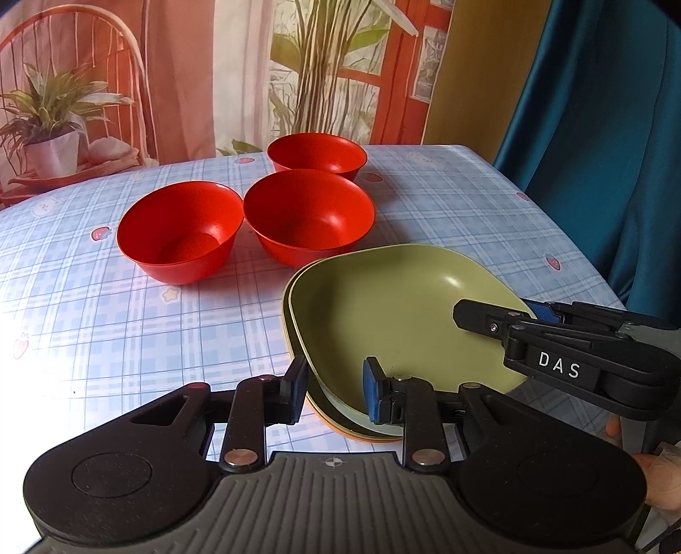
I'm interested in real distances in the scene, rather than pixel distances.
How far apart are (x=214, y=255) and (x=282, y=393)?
0.498ft

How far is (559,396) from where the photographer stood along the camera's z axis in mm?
213

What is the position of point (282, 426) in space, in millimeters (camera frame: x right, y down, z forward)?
(-33, 89, 185)

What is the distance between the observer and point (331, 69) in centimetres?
41.9

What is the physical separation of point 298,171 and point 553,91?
56.4 cm

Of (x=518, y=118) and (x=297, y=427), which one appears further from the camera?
(x=518, y=118)

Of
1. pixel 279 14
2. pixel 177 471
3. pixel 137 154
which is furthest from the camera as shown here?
pixel 137 154

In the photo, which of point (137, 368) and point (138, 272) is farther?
point (138, 272)

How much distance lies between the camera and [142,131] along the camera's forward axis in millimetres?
417

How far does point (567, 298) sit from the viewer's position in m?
0.294

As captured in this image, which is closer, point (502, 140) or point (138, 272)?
point (138, 272)

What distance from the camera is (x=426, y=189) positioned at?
39.7 cm

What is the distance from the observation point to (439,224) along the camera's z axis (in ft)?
1.135

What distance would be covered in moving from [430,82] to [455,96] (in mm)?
64

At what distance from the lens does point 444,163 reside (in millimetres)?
464

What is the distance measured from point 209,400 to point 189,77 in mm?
491

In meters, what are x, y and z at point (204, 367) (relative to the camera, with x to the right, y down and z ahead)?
(-0.091, 0.057, 0.204)

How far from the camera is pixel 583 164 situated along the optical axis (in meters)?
0.391

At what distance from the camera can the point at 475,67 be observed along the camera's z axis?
0.439 metres

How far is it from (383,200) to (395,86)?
0.822ft

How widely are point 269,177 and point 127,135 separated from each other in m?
0.352

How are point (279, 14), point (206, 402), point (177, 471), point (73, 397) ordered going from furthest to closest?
1. point (279, 14)
2. point (73, 397)
3. point (206, 402)
4. point (177, 471)

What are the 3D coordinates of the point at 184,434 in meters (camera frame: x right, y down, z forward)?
(-0.036, 0.035, 0.064)
